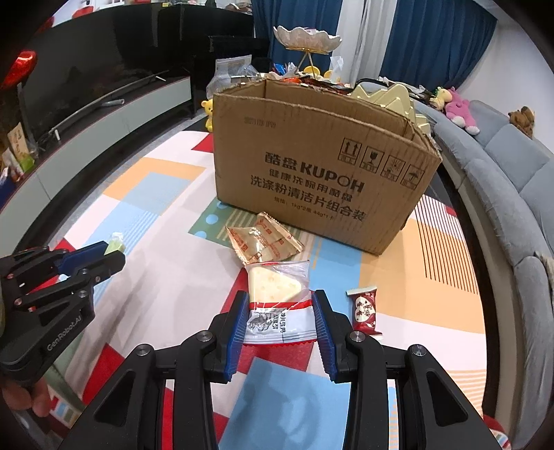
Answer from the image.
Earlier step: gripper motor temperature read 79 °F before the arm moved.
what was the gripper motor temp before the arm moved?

It was 79 °F.

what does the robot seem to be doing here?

Picking up packets.

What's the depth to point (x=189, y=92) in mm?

1290 mm

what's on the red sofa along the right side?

The sofa is actually grey, and it has soft toys on it.

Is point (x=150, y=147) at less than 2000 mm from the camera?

Yes

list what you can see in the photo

A cardboard box, some packets, black robot grippers, a patterned table surface, a sofa, soft toys, curtains and a TV.

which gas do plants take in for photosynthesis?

Plants take in carbon dioxide.

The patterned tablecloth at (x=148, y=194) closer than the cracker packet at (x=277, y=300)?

No

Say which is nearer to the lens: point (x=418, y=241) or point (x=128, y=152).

Point (x=418, y=241)

